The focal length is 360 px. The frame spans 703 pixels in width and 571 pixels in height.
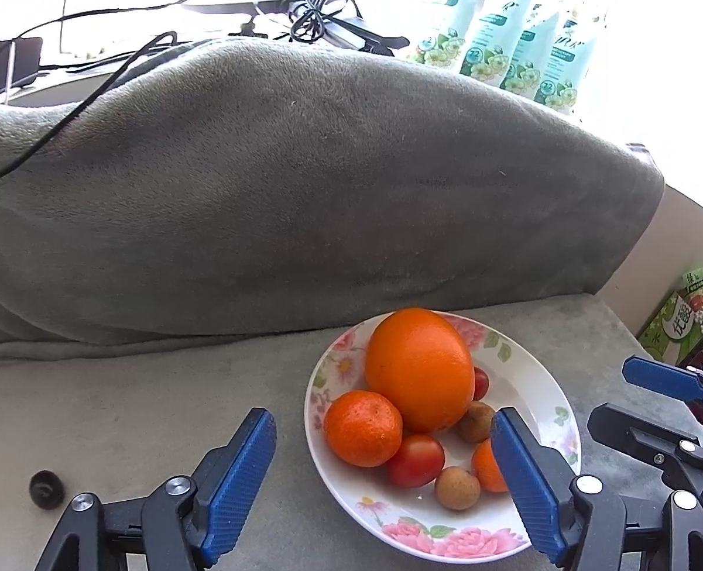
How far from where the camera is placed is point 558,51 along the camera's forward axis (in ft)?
1.169

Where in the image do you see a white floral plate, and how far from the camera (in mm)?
(559, 397), 216 mm

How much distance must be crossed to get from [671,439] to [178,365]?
0.287m

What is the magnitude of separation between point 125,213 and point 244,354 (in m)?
0.130

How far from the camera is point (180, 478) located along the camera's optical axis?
2.97 inches

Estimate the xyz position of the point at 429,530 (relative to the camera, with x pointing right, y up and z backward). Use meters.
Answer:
(0.037, -0.123, -0.148)

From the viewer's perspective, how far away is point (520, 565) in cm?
14.5

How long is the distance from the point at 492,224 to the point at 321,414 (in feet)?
0.630

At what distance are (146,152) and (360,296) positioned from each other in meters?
0.185

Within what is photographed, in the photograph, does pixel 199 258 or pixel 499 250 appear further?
pixel 499 250

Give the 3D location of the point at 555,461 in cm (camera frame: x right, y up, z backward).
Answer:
(5.1, -4.4, -7.3)

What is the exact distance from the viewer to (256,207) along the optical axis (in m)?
0.185

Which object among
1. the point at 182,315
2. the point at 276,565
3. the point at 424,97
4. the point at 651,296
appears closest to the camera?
the point at 276,565

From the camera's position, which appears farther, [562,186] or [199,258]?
[562,186]

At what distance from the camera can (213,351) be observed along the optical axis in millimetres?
242

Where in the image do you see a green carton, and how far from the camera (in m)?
(683, 315), 0.496 m

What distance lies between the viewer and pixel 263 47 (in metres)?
0.147

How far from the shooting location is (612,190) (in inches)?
10.85

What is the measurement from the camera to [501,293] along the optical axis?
334mm

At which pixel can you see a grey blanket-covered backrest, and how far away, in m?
[285,192], 0.186 m
